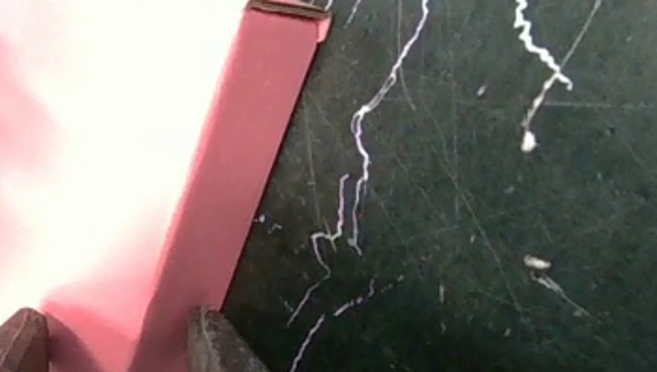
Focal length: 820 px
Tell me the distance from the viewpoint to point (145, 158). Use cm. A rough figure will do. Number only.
13
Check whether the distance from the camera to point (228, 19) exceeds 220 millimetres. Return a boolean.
false
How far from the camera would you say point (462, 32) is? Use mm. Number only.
131
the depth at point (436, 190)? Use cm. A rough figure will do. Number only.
13
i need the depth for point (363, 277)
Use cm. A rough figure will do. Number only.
14
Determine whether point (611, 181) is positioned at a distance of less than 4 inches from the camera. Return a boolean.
false
